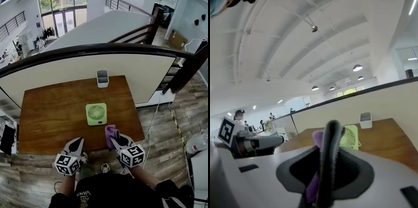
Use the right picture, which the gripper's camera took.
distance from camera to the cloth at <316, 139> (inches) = 3.8
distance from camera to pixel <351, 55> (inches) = 140.8
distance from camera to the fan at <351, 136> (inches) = 10.0
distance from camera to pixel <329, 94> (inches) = 235.8
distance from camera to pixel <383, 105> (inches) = 15.9
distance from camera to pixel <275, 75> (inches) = 166.0
